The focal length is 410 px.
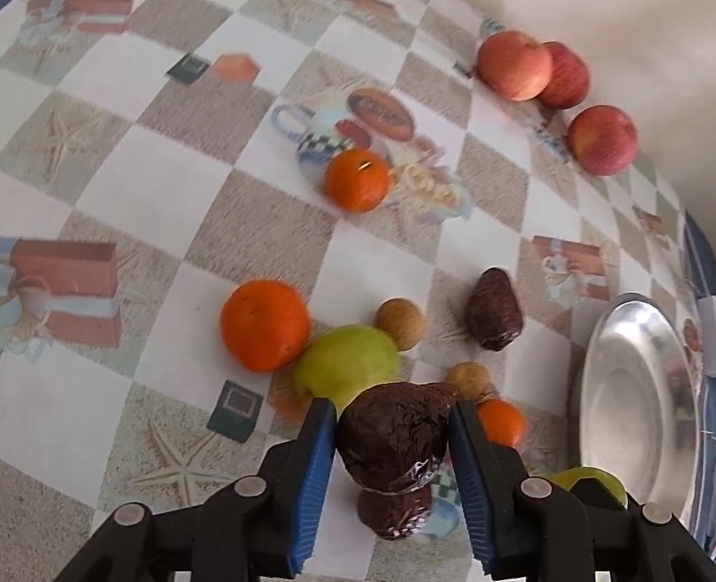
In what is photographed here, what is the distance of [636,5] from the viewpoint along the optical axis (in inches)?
12.50

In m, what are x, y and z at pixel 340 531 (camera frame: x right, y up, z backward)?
(-0.010, -0.115, -0.173)

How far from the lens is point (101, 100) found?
18.5 centimetres

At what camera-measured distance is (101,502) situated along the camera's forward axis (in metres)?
0.134

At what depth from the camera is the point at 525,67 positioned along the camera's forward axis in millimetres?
306

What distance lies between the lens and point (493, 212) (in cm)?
28.4

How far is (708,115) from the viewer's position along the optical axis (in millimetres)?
387

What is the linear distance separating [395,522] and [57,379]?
16.3 centimetres

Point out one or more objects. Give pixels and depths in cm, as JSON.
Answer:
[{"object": "pear", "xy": [344, 361], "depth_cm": 16.6}, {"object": "dark wrapped fruit", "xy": [395, 440], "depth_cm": 10.6}]

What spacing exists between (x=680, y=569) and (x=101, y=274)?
22.3 cm

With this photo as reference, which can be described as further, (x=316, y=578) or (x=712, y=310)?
(x=712, y=310)

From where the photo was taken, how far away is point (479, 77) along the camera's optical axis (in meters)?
0.344

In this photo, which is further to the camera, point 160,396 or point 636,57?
point 636,57

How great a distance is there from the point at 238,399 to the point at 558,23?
1.728ft

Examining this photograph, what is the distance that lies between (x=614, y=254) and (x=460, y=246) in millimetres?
192

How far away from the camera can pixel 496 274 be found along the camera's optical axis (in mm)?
244

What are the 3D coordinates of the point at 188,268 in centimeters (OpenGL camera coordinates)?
(-8.1, 1.1, -18.4)

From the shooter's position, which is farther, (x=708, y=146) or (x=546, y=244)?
(x=708, y=146)
